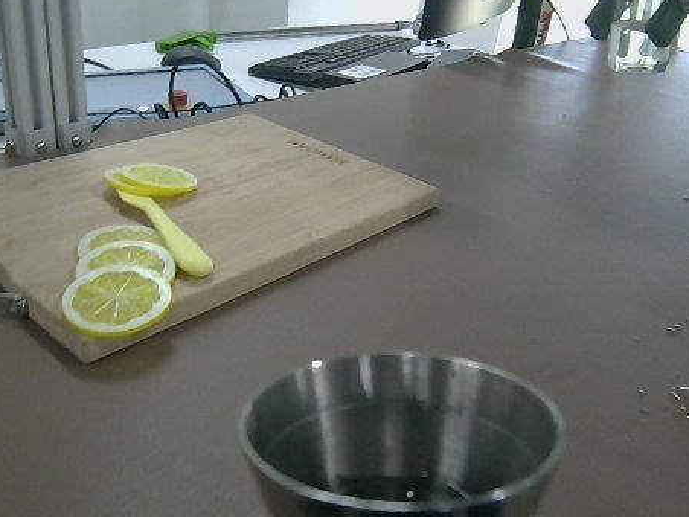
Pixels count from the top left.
Pixel (110, 331) sits 15 inches from the camera.
Out of pixel (122, 357) and pixel (461, 293), closest to the camera is pixel (122, 357).
The z-distance from the camera to pixel (58, 125) is 24 inches.
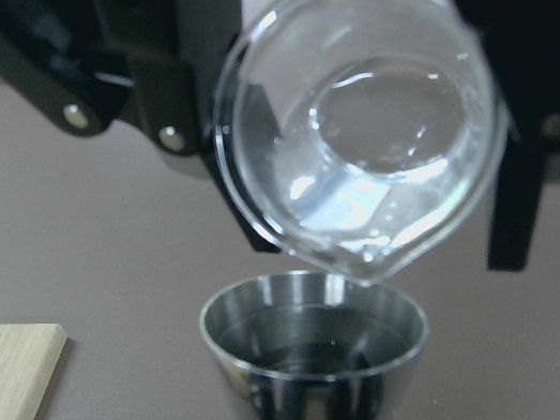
Pixel (11, 59) sits 4 inches from the camera.
Out of pixel (365, 370) and pixel (427, 257), closest to the camera is pixel (365, 370).
The z-distance from the camera to pixel (252, 300) is 5 inches.
